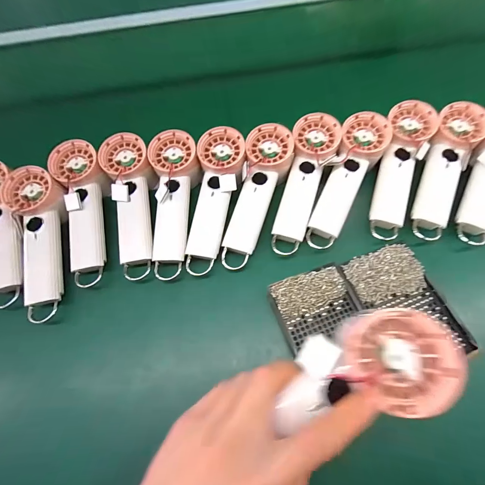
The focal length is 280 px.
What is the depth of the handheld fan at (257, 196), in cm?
37.6
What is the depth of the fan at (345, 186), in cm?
36.8
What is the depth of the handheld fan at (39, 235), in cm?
35.8
